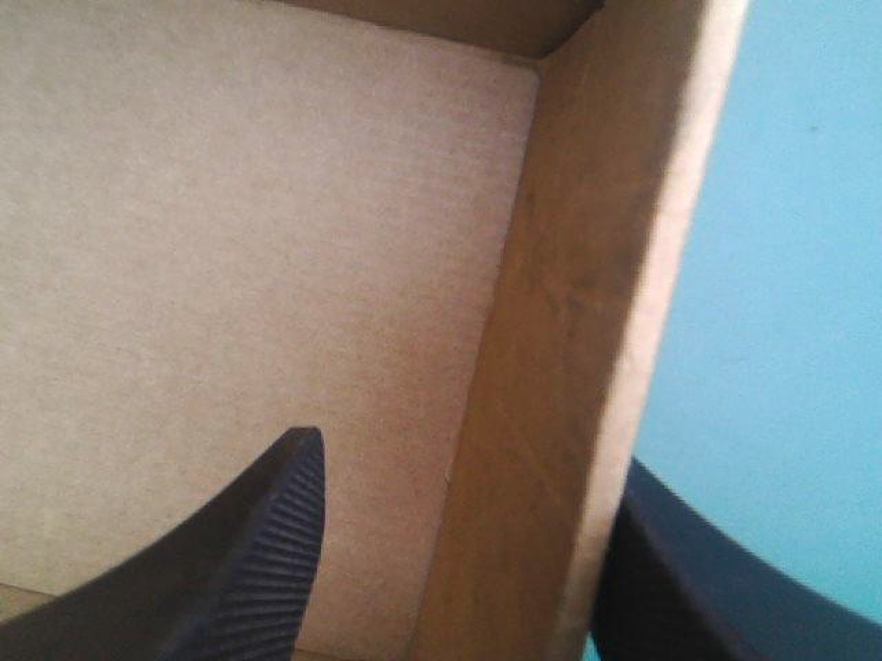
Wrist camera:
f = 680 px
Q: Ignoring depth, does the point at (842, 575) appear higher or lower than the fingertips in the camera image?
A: Lower
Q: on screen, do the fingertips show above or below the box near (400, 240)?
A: Below
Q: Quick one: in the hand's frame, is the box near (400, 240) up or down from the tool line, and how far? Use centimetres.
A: 2.2 centimetres up
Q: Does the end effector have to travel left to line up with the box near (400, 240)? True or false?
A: True
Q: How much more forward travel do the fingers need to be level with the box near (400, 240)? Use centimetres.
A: About 7.7 centimetres
